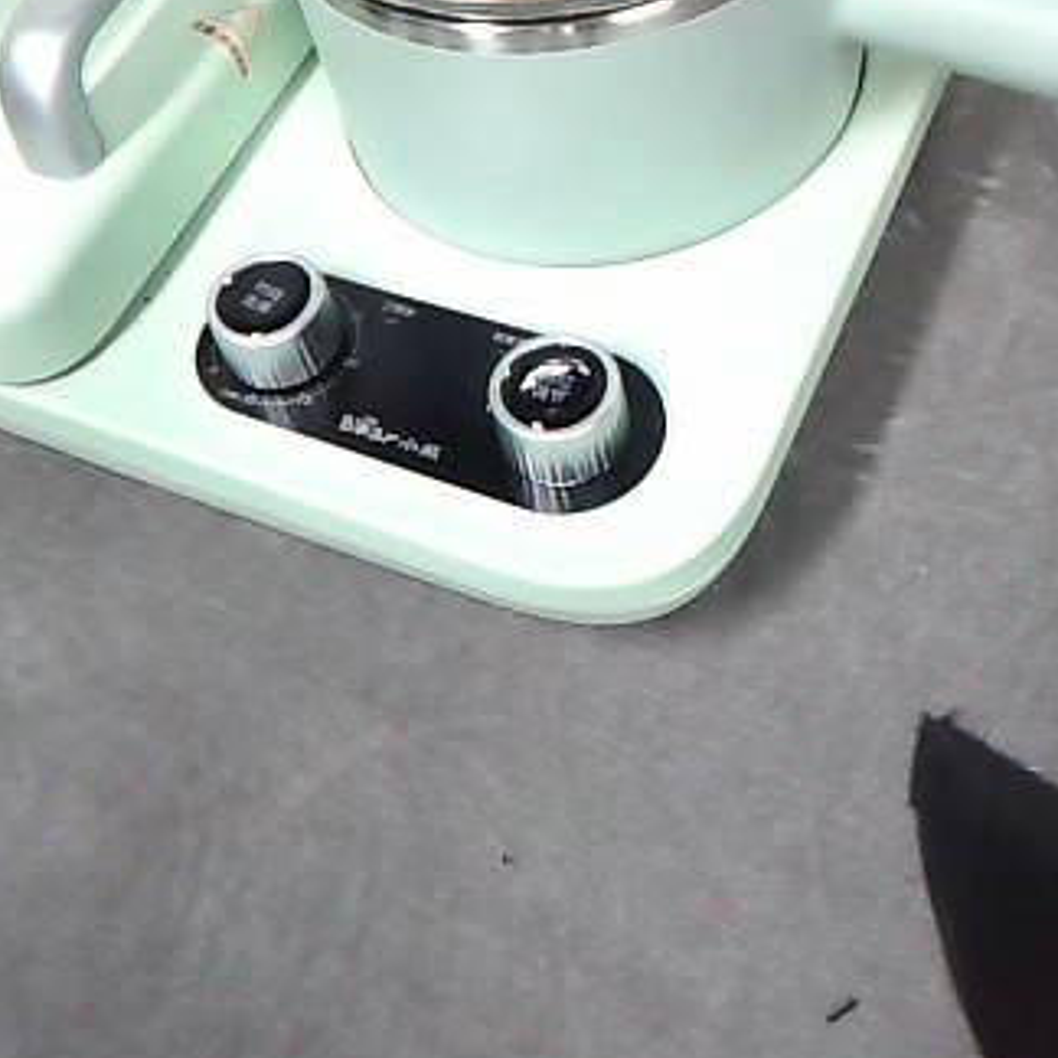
The breadth of the knob at column 556, row 393 is about 32 mm.
